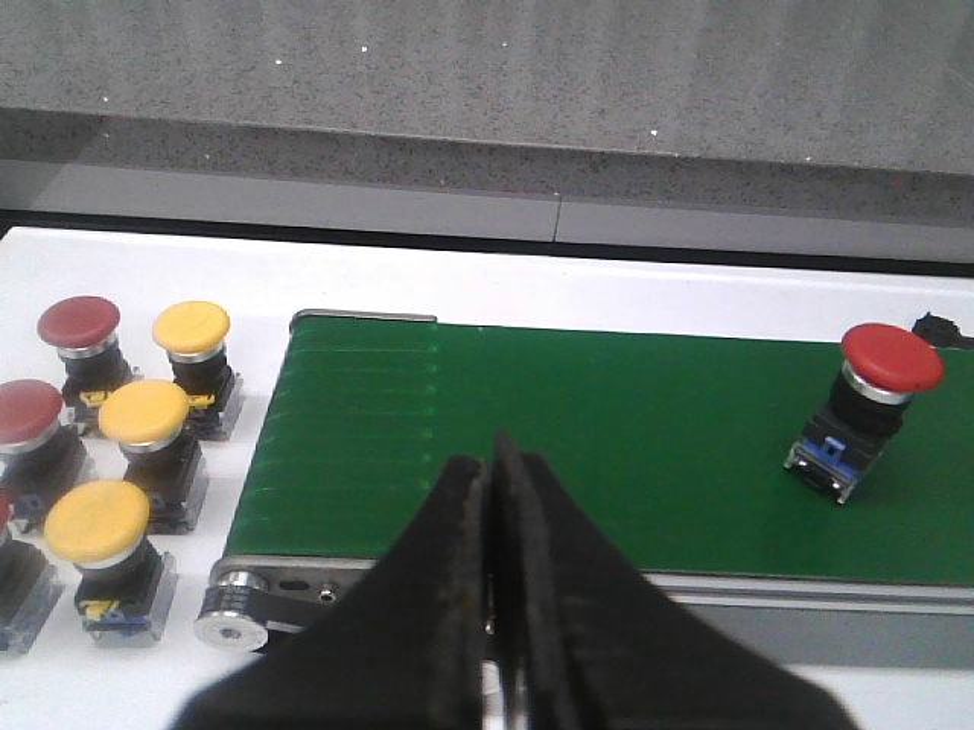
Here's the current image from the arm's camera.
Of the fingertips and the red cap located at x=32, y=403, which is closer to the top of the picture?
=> The red cap located at x=32, y=403
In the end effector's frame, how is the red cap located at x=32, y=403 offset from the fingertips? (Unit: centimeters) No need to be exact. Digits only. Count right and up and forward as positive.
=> [-21, -8, +22]
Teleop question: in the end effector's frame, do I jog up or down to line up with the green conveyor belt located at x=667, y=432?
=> down
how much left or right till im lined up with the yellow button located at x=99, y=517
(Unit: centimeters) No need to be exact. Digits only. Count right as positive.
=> -15
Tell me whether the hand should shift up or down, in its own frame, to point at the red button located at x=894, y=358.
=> down
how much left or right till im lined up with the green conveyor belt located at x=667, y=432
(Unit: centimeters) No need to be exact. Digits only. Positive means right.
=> +9
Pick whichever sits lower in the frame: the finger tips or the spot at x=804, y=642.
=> The spot at x=804, y=642
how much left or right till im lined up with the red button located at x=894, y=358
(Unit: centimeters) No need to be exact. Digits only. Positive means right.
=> +18
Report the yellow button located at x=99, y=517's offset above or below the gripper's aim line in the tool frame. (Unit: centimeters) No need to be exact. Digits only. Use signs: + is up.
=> -10
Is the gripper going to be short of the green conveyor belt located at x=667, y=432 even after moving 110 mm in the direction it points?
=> Yes
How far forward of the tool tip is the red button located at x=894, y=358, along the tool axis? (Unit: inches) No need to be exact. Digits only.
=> 8
